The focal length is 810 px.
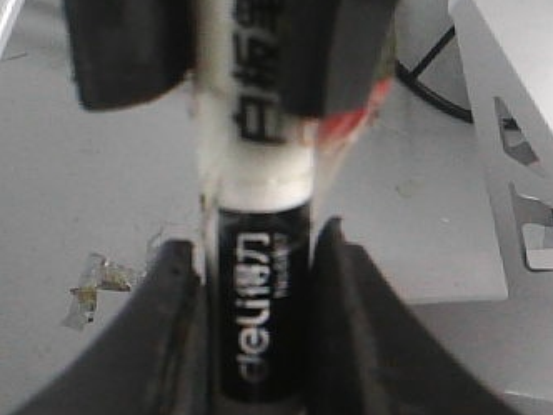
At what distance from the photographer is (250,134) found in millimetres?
101

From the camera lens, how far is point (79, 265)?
109.9 centimetres

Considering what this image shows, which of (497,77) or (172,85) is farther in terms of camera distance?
(497,77)

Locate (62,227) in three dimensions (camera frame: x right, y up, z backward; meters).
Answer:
(-0.289, -0.026, -1.110)

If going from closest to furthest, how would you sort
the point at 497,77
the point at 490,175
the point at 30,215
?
the point at 497,77
the point at 490,175
the point at 30,215

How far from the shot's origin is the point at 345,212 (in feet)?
4.12

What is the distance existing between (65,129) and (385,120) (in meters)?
0.51

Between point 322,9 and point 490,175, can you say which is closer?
point 322,9

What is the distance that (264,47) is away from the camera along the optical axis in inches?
3.73

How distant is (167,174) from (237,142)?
1.09 meters

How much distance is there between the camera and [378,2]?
0.09 meters

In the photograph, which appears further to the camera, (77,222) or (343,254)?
(77,222)

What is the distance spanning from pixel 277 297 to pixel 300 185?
17mm

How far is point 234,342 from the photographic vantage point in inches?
4.59

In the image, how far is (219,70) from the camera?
3.86 inches

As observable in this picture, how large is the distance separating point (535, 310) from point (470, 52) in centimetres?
21.2

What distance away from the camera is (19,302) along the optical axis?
1062 millimetres

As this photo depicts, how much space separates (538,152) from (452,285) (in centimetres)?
80.7

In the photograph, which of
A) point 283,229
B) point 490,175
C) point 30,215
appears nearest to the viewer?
point 283,229

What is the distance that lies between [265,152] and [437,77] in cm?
132.5

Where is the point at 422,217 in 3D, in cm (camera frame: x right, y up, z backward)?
(22.7, -1.5, -128.7)

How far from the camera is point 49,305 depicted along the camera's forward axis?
1.07 meters

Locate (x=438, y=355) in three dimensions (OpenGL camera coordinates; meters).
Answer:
(0.018, -0.016, -0.091)
